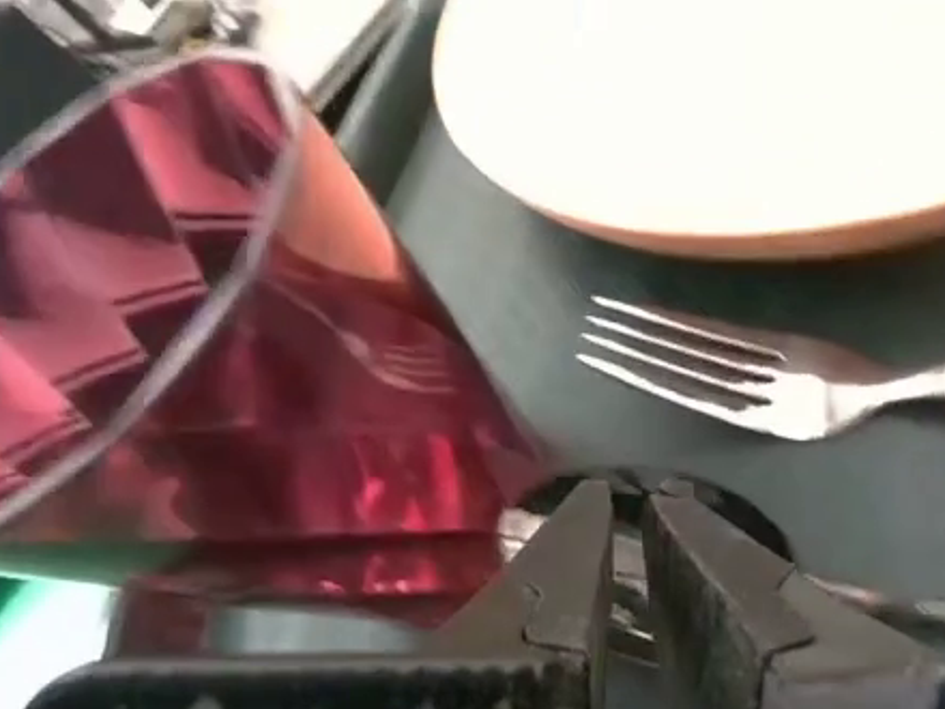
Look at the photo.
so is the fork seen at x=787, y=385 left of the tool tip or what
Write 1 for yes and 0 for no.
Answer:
0
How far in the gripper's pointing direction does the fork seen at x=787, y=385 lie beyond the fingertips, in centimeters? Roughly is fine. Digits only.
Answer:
8
